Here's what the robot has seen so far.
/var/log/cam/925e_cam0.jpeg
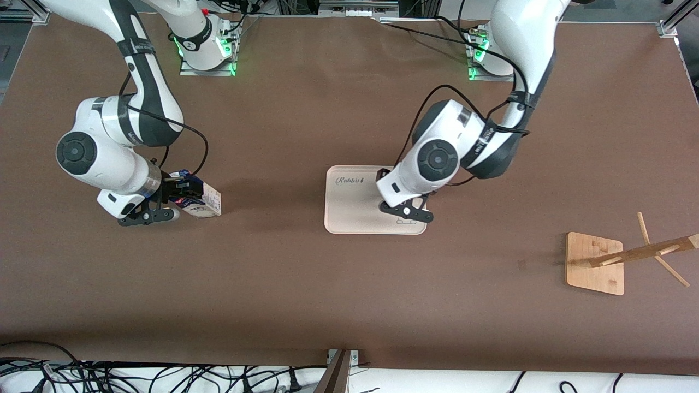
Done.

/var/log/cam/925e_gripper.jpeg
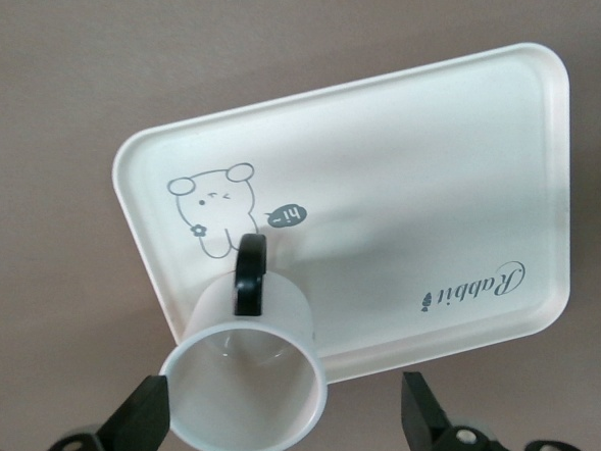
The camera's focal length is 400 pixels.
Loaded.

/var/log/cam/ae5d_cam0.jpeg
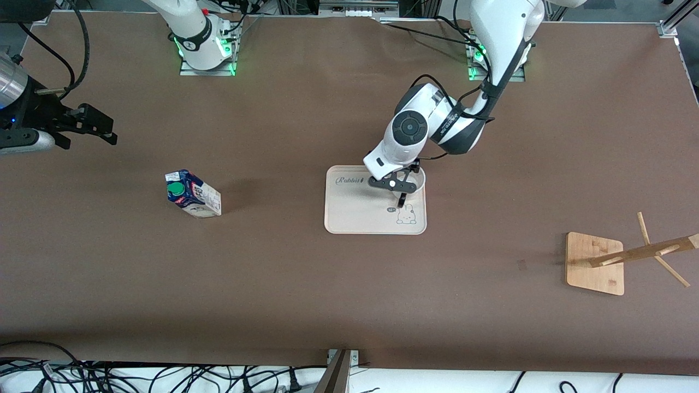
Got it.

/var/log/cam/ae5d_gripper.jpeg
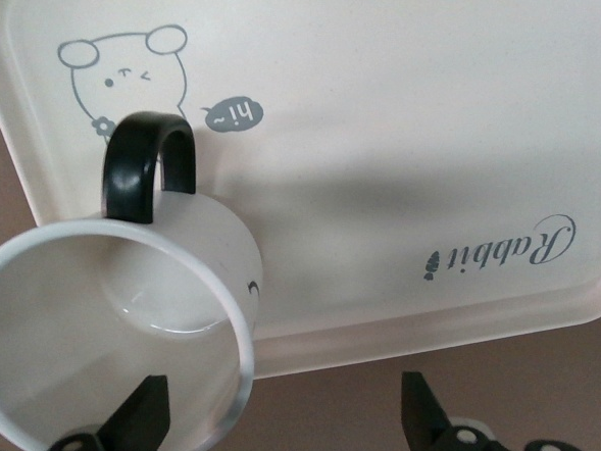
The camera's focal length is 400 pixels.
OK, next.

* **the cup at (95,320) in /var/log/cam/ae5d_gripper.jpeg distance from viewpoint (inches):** 7.2
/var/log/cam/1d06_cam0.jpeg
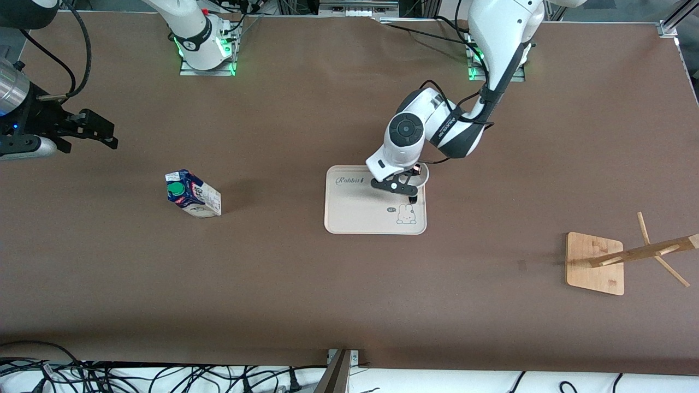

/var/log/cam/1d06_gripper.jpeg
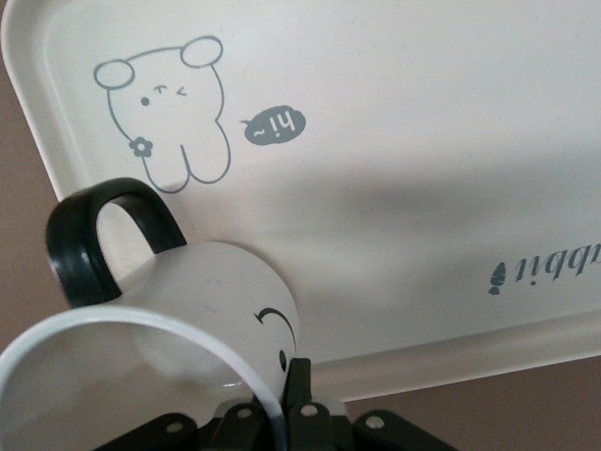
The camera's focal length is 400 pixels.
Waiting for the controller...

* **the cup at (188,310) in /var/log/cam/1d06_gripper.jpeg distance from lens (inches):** 4.4
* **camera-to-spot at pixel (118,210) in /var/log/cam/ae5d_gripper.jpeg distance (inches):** 5.0
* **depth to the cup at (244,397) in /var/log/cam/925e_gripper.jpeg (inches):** 10.8
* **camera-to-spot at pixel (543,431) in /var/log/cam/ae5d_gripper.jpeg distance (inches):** 9.7
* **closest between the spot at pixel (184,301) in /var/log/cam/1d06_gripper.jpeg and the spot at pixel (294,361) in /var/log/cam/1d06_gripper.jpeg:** spot at pixel (184,301) in /var/log/cam/1d06_gripper.jpeg
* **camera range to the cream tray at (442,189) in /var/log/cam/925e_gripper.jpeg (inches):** 11.1
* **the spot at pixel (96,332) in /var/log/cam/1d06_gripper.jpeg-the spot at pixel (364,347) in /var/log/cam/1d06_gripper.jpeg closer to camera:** spot at pixel (96,332) in /var/log/cam/1d06_gripper.jpeg
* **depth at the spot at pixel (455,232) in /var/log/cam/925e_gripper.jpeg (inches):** 11.5
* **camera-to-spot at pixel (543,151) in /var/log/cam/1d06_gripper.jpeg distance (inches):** 7.0
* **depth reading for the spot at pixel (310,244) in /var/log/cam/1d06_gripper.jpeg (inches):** 7.6
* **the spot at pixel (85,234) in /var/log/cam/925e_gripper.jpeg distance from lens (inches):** 11.0
